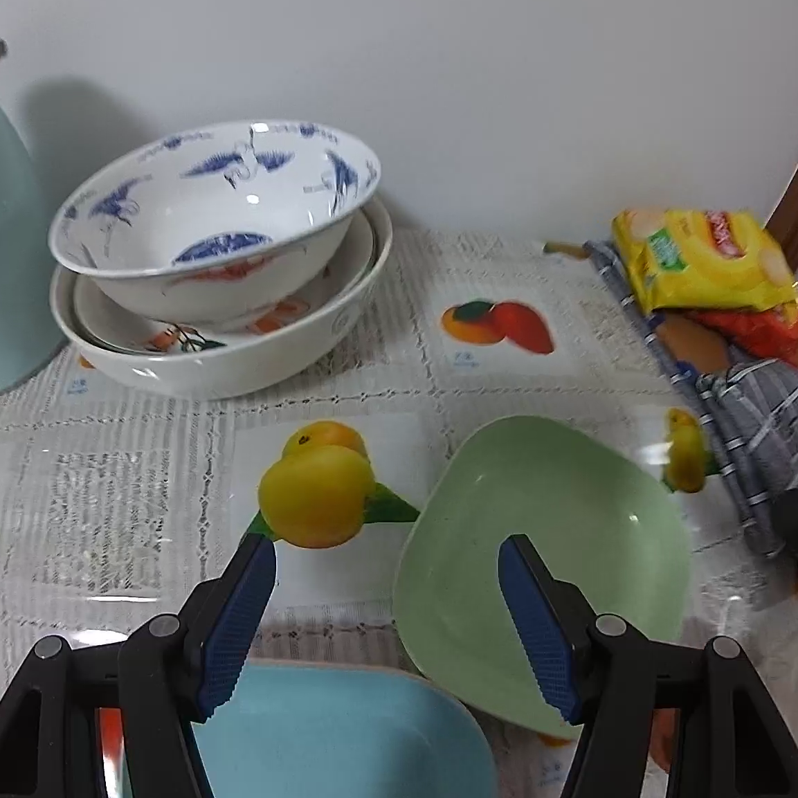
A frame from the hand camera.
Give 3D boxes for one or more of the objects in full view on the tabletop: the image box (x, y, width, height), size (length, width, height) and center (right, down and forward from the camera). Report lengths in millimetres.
1. large white bowl: [50, 199, 342, 200], [184, 74, 64], [-98, -27, 199] mm

